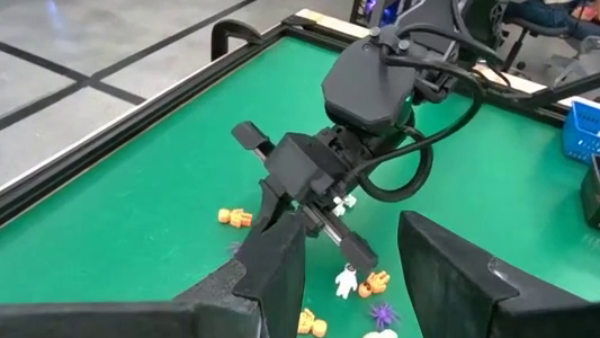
extra camera distance point [320, 9] compared to point [137, 154]:
2.630 metres
